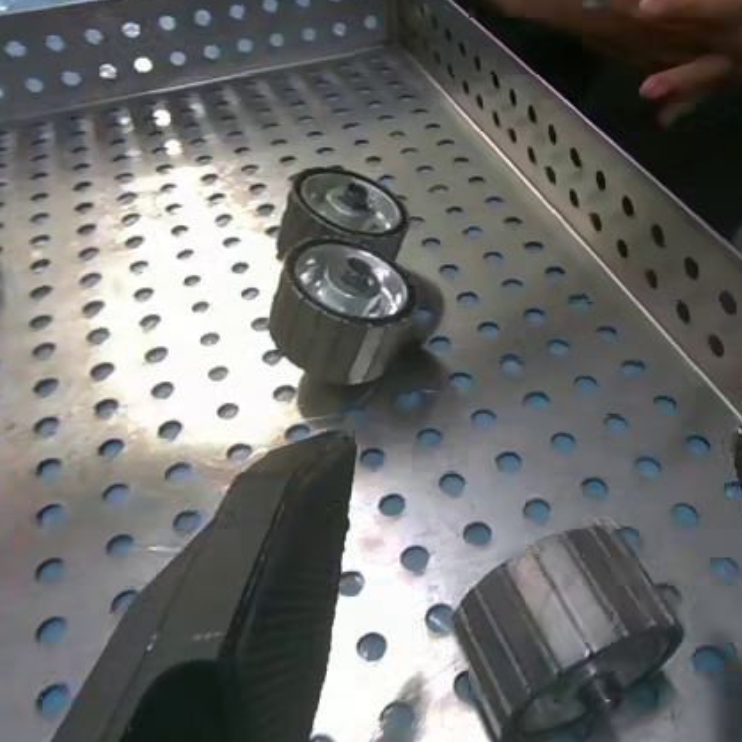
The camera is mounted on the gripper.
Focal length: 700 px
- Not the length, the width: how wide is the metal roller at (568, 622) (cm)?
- About 4 cm, judging by the image.
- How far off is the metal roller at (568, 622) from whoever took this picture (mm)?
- Somewhere near 123 mm.
